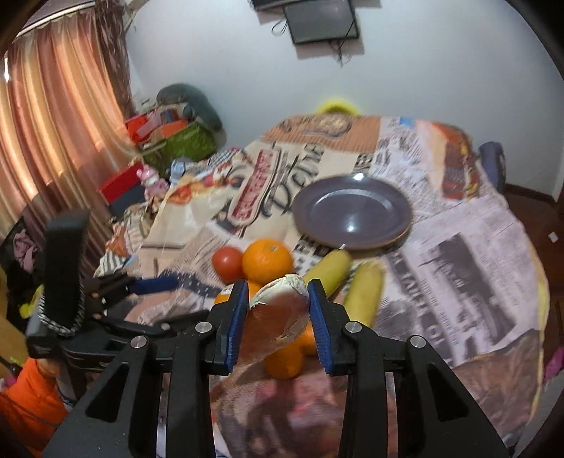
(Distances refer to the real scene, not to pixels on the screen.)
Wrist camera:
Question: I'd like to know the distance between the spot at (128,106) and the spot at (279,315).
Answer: 2190 mm.

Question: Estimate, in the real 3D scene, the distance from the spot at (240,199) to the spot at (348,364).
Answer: 390 mm.

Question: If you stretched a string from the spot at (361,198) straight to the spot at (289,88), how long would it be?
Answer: 1210 mm.

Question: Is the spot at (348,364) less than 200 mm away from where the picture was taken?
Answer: Yes.

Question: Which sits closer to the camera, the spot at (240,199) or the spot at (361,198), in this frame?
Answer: The spot at (361,198).

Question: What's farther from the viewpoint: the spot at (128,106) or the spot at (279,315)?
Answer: The spot at (128,106).

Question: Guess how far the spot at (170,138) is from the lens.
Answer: 1272 mm.

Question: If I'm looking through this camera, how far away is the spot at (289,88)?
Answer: 1186 mm.

